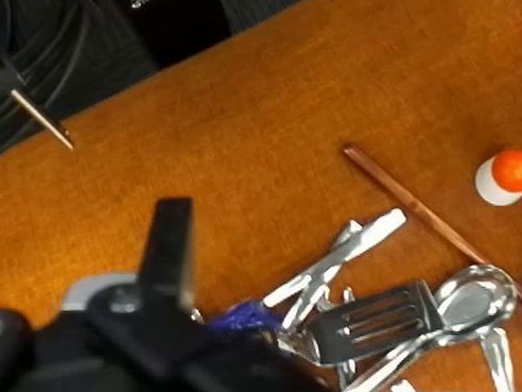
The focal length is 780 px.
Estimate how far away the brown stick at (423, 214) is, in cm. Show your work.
True size ≈ 12.5 cm
Opposite edges: (344, 146), (481, 264)
Size in pixels = √((481 - 344)² + (264 - 146)²) = 181 px
Distance from the camera = focal length · true size / size in pixels = 780 · 12.5 / 181 = 53.9 cm
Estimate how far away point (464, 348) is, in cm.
53.5
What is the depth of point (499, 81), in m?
0.579
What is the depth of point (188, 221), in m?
0.145
